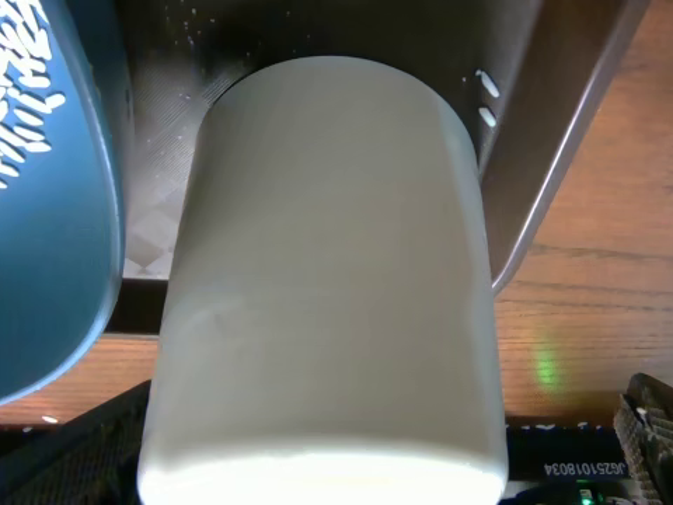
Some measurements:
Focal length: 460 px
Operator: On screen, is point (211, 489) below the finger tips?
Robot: yes
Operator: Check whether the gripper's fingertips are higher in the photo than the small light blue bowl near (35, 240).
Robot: no
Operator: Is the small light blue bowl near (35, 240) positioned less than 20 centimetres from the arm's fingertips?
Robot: yes
